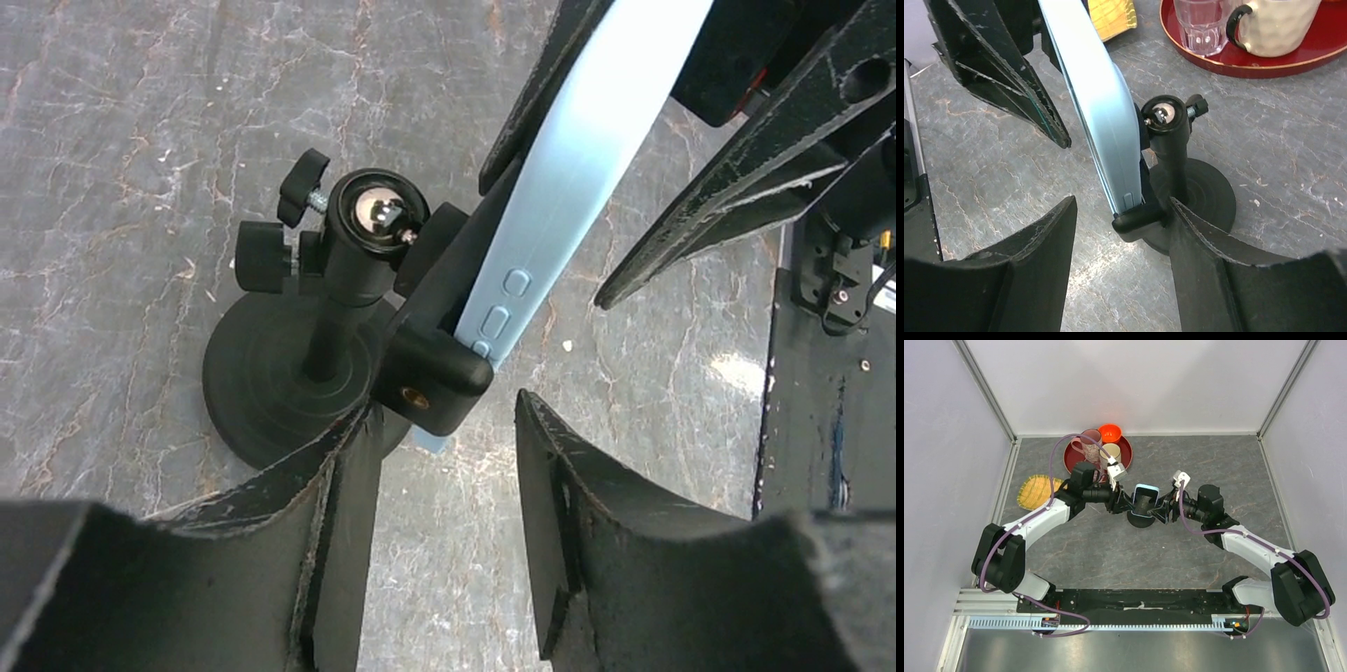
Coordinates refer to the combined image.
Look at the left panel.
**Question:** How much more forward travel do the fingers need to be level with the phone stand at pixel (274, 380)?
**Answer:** The phone stand at pixel (274, 380): 77 mm.

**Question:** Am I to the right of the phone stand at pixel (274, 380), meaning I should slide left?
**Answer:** yep

